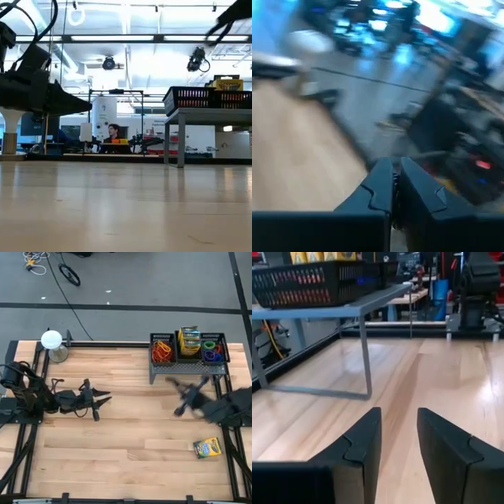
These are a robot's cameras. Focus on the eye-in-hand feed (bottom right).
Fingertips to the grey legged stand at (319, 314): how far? 0.240m
